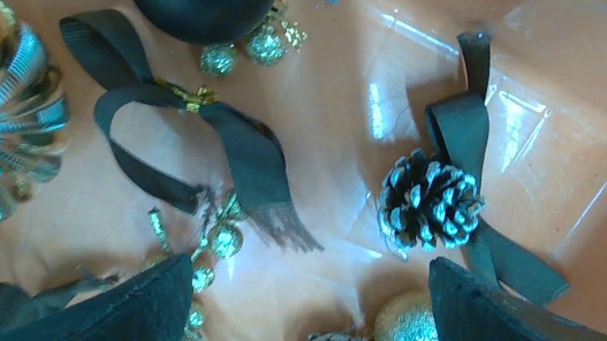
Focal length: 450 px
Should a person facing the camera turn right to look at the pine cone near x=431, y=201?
No
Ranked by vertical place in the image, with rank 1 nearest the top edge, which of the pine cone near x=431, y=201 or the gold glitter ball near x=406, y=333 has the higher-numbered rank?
The gold glitter ball
